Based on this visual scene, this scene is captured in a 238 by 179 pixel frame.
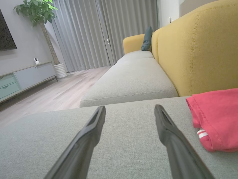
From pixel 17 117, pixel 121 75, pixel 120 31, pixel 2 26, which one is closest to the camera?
pixel 121 75

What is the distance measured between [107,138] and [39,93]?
8.799ft

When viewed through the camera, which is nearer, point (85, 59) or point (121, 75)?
point (121, 75)

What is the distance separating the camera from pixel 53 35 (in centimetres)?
393.4

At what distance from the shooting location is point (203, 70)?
482 millimetres

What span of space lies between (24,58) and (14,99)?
3.013ft

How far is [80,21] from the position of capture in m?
3.720

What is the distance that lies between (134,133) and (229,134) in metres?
0.183

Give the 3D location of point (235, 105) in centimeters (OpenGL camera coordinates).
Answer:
(22.7, -2.9, -21.4)

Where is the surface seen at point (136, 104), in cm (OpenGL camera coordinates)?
(6.5, -5.5, -44.2)

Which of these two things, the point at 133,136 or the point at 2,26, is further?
the point at 2,26

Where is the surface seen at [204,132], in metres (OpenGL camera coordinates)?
(0.163, -0.082, -0.213)

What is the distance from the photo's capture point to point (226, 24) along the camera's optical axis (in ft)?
1.352

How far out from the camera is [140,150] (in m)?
0.237

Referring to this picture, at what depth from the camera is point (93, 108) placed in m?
0.496

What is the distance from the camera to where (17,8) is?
273.9cm

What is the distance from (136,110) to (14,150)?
1.200 feet

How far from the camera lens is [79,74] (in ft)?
11.414

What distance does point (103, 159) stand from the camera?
23.8cm

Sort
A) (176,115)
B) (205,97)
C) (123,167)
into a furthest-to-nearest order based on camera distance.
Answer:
(176,115) > (205,97) > (123,167)

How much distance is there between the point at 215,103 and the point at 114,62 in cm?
384.6

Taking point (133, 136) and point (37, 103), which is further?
point (37, 103)

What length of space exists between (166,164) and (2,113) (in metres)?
2.437
